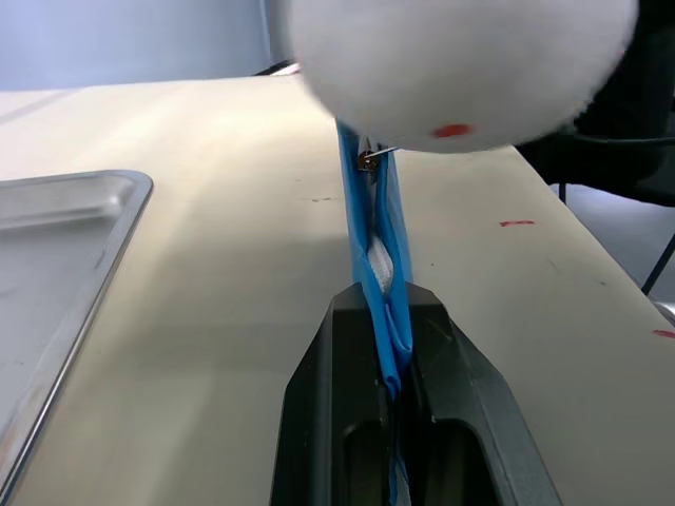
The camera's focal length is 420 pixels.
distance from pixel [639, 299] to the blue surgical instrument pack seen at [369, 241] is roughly 16.6 centimeters
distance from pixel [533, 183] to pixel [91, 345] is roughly 28.7 centimeters
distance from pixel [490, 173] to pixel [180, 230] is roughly 22.7 centimeters
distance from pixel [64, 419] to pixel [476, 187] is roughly 27.0 centimeters
